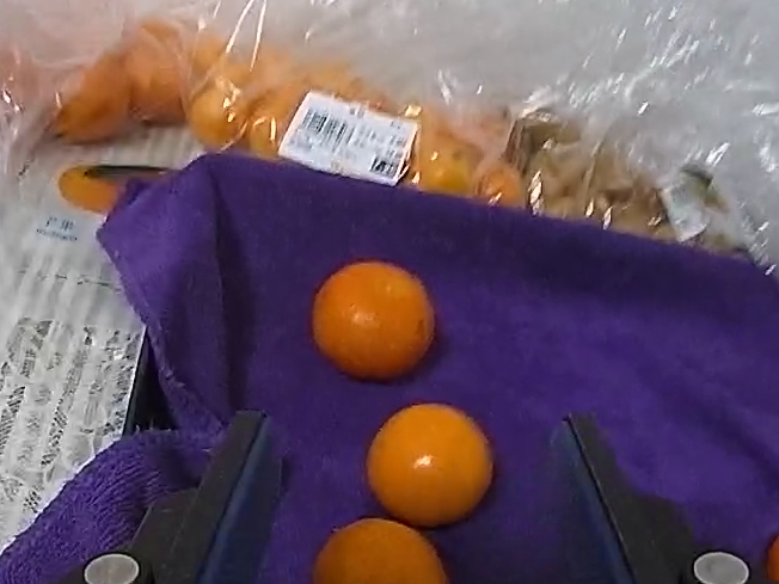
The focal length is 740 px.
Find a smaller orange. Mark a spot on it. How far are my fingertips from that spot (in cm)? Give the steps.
Where the fingertips would meet: at (414, 434), depth ≈ 13.1 cm
Smaller orange: at (429, 458), depth ≈ 18.8 cm
Forward = object depth − fingertip depth = 18.8 − 13.1 = 5.7 cm
Right of the fingertips ≈ 0.4 cm
Down from the fingertips ≈ 2.2 cm
Straight-line distance = √(forward² + right² + down²) = √(5.7² + 0.4² + 2.2²) = 6.1 cm
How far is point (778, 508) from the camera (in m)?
0.238
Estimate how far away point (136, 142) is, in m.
0.335
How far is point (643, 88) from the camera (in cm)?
37.4
